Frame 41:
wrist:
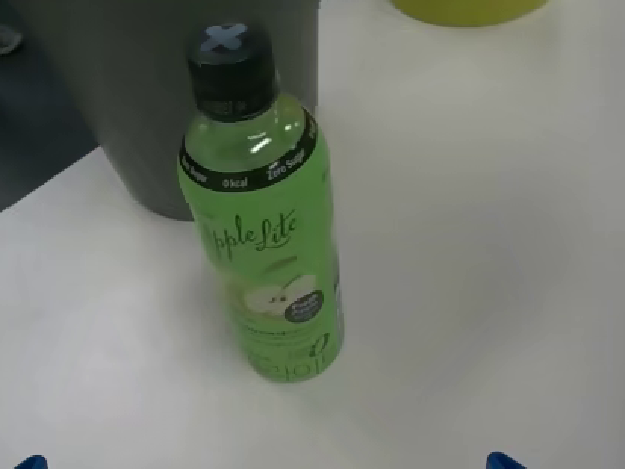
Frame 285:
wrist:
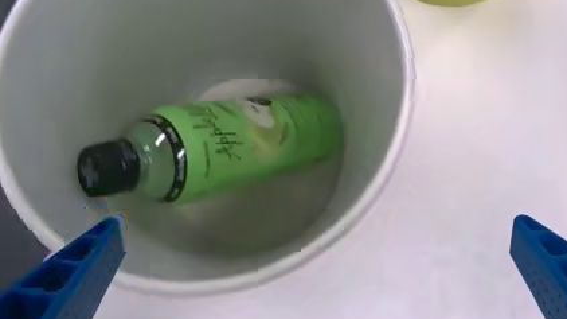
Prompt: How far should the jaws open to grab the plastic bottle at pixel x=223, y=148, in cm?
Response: about 7 centimeters

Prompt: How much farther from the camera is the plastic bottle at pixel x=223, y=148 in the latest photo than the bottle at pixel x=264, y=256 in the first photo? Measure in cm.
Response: 12 centimeters

